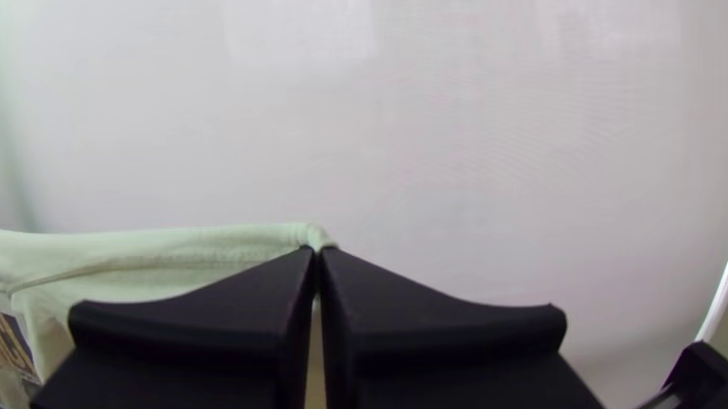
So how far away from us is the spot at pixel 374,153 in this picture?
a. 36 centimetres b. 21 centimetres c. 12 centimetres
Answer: a. 36 centimetres
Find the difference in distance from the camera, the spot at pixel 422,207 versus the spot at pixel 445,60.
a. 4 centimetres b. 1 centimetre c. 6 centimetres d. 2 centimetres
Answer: c. 6 centimetres
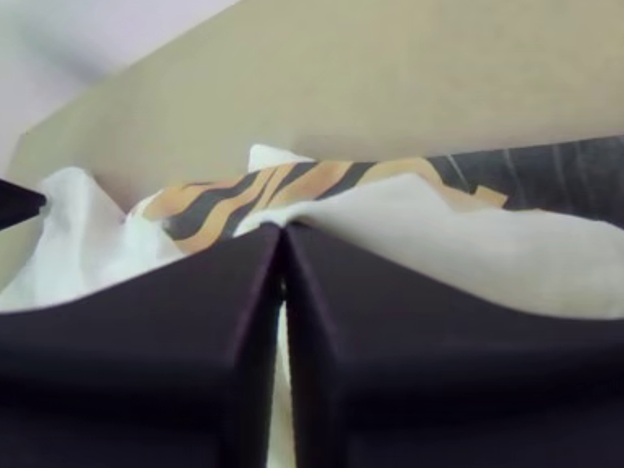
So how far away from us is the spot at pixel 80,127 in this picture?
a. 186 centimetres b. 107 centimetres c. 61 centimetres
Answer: c. 61 centimetres
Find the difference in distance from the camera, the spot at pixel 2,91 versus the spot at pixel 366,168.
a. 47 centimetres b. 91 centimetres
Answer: a. 47 centimetres
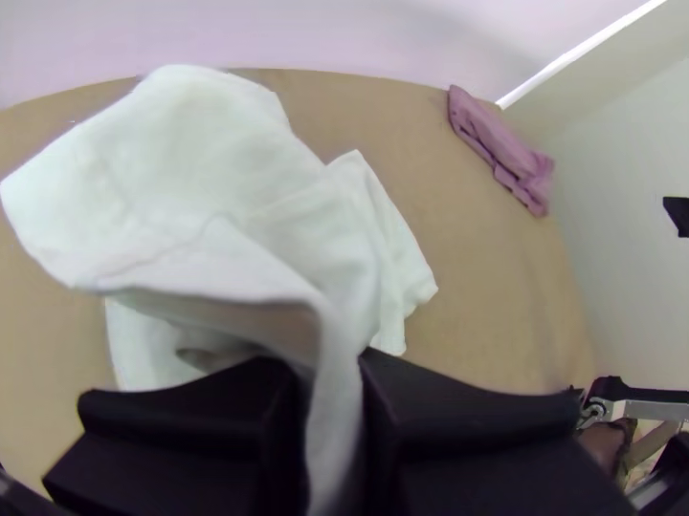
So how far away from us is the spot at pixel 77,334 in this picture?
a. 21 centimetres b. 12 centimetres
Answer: a. 21 centimetres
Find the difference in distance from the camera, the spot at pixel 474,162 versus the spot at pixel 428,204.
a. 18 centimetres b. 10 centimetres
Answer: b. 10 centimetres
